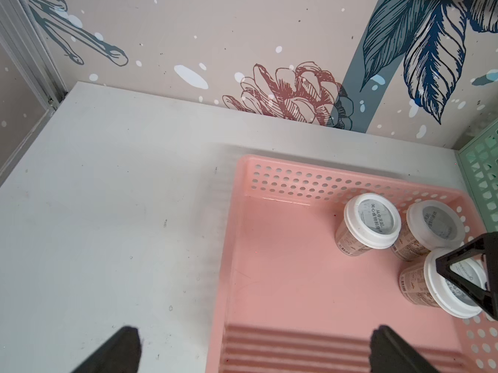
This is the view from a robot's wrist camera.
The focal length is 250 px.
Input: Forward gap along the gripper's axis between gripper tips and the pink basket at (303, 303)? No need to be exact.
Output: That'd be 7 in.
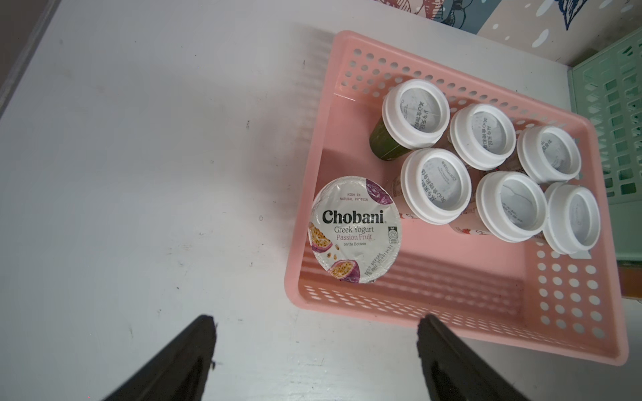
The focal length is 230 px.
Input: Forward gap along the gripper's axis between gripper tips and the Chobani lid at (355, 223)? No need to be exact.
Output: That'd be 5 in.
